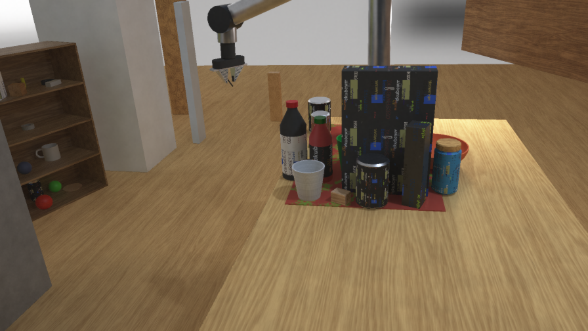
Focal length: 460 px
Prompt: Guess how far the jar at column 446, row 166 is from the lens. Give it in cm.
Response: 104.6

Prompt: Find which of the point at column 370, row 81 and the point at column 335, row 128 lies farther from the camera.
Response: point at column 335, row 128

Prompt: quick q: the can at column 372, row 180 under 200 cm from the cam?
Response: Yes

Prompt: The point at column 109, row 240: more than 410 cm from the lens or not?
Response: No

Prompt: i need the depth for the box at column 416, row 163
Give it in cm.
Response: 98.7

